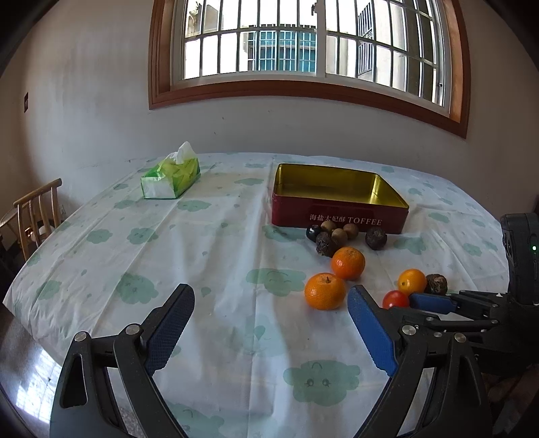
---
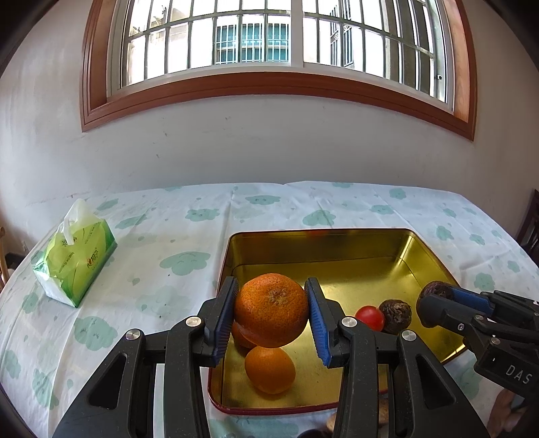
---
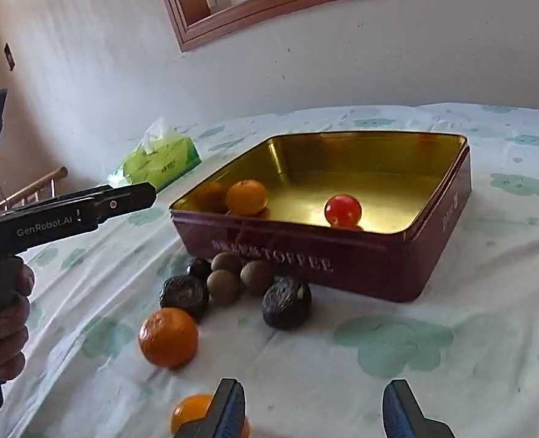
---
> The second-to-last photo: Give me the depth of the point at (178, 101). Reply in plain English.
The image puts the point at (178, 101) at a depth of 463 mm.
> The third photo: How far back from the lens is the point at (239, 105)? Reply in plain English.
In camera coordinates, the point at (239, 105) has a depth of 1028 mm.
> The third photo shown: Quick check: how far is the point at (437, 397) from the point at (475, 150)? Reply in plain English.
Measured point to point, the point at (437, 397) and the point at (475, 150) are 329 mm apart.
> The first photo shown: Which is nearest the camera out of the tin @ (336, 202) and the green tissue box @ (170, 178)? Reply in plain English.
Between the tin @ (336, 202) and the green tissue box @ (170, 178), the one that comes first in depth is the tin.
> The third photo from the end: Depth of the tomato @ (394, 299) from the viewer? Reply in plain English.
The estimated depth of the tomato @ (394, 299) from the camera is 176 mm.
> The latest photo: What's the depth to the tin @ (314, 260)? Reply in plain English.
From where the picture was taken, the tin @ (314, 260) is about 251 mm away.
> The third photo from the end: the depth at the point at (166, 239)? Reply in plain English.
The point at (166, 239) is at a depth of 290 mm.
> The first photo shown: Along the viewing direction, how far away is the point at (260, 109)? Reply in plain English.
Judging by eye, the point at (260, 109) is 724 mm from the camera.
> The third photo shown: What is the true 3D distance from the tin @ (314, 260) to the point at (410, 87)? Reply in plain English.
Going straight from the tin @ (314, 260) to the point at (410, 87) covers 593 mm.
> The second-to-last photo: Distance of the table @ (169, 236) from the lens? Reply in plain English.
The image puts the table @ (169, 236) at a depth of 299 mm.
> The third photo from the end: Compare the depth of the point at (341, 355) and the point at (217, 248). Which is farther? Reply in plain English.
In terms of distance to the camera, between the point at (341, 355) and the point at (217, 248) the larger belongs to the point at (217, 248).
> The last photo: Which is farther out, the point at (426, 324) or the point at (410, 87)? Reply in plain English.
Of the point at (426, 324) and the point at (410, 87), the more distant from the viewpoint is the point at (410, 87).
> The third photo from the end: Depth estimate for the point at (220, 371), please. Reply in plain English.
The distance between the lens and the point at (220, 371) is 141 mm.
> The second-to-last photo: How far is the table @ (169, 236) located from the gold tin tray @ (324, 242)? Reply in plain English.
The Euclidean distance from the table @ (169, 236) to the gold tin tray @ (324, 242) measures 230 mm.
